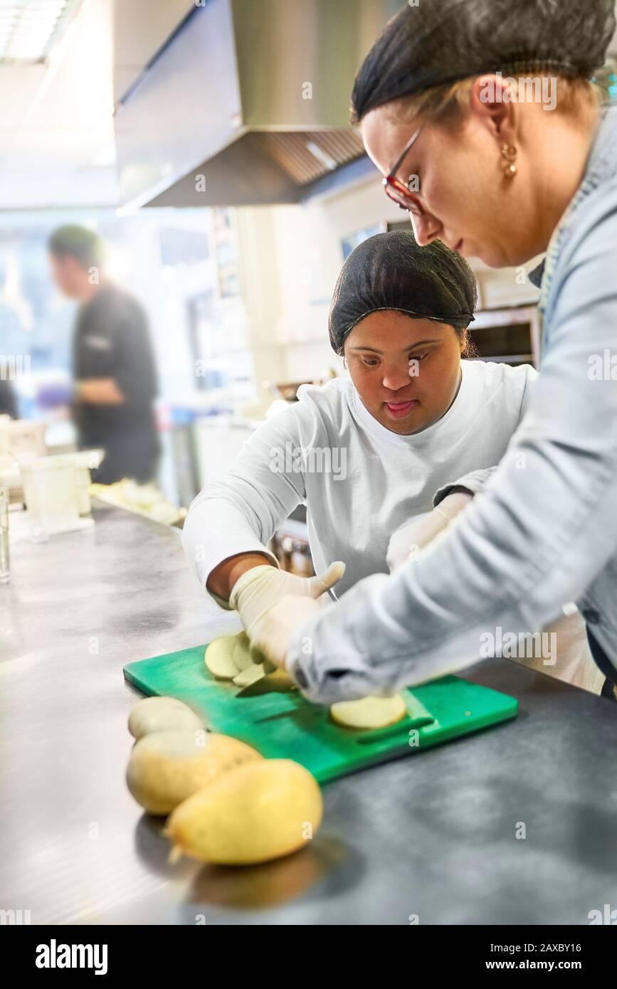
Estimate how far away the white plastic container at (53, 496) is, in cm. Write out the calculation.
Endpoints: (49, 457), (49, 535)
True size ≈ 21.9 cm
Size in pixels = 535 - 457 = 78 px
Focal length ≈ 860 px
Depth = focal length · true size / size in pixels = 860 · 21.9 / 78 = 241.5 cm
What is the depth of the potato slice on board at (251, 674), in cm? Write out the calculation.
Endpoints: (234, 684), (264, 665)
True size ≈ 4.4 cm
Size in pixels = √((264 - 234)² + (684 - 665)²) = 36 px
Depth = focal length · true size / size in pixels = 860 · 4.4 / 36 = 105.1 cm
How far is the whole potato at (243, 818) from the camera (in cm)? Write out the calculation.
Endpoints: (166, 836), (320, 792)
True size ≈ 13.3 cm
Size in pixels = √((320 - 166)² + (836 - 792)²) = 160 px
Depth = focal length · true size / size in pixels = 860 · 13.3 / 160 = 71.5 cm
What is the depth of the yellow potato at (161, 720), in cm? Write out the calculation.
Endpoints: (129, 732), (202, 720)
True size ≈ 8.0 cm
Size in pixels = √((202 - 129)² + (732 - 720)²) = 74 px
Depth = focal length · true size / size in pixels = 860 · 8.0 / 74 = 93.0 cm
